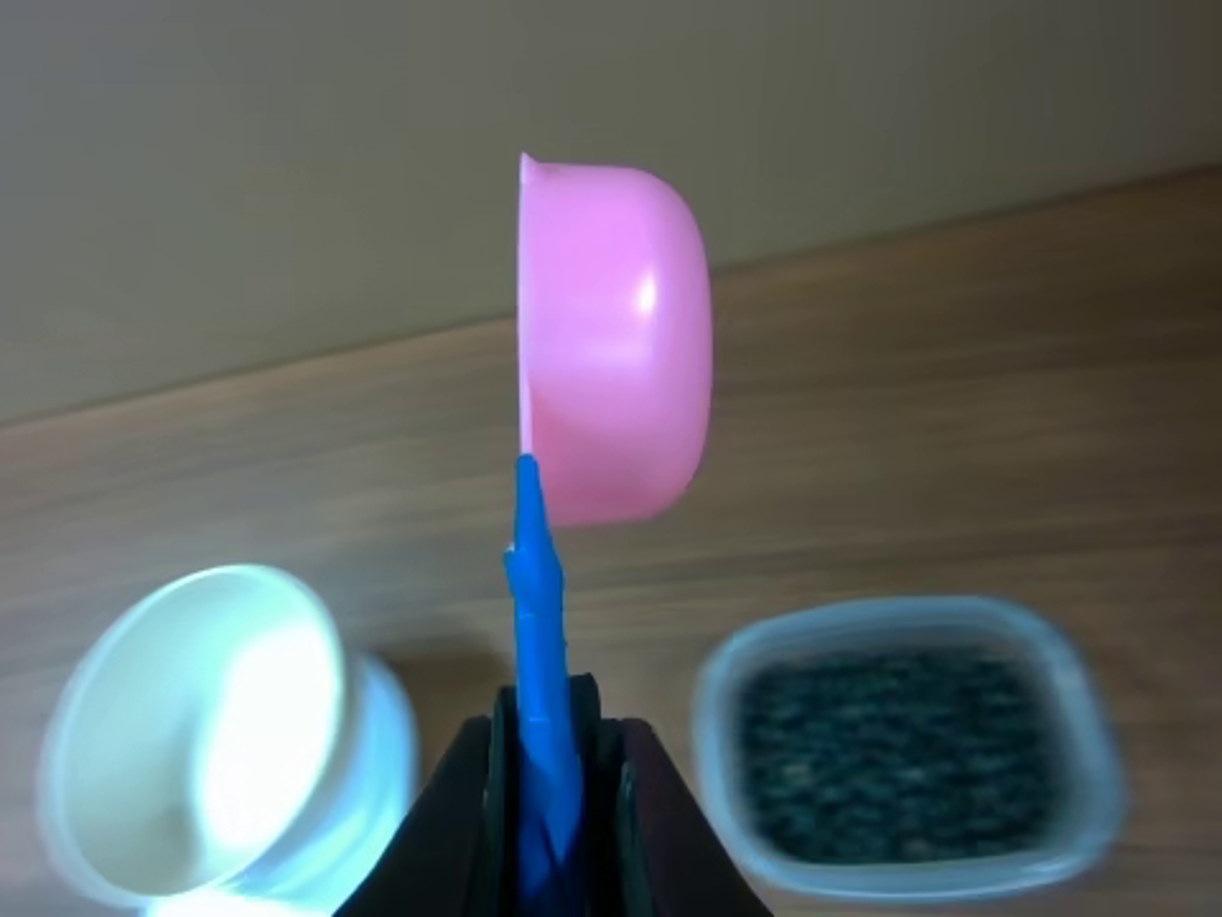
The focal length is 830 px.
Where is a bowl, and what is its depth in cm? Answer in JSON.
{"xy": [940, 622], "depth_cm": 37.5}
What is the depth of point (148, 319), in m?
0.641
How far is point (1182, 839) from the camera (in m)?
0.361
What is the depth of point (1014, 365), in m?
0.499
